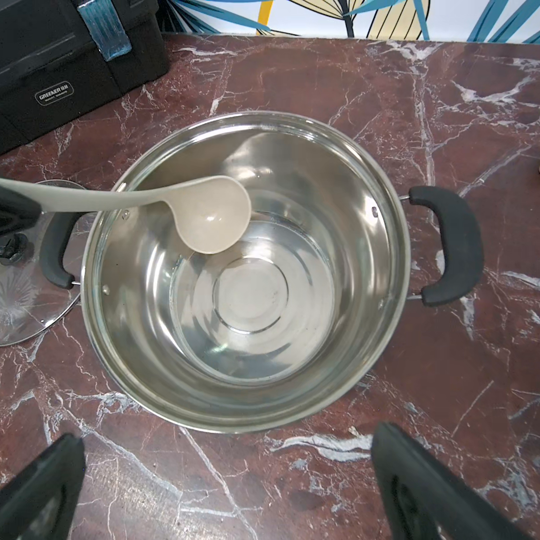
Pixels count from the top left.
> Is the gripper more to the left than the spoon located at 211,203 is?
Nope.
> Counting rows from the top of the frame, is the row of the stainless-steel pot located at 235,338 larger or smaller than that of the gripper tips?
Smaller.
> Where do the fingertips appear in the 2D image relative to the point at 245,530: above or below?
Above.
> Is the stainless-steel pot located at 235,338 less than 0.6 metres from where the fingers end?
Yep.
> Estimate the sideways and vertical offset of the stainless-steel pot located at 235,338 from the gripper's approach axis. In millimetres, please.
Right by 8 millimetres, down by 126 millimetres.
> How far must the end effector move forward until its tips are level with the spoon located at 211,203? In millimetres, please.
262 millimetres.
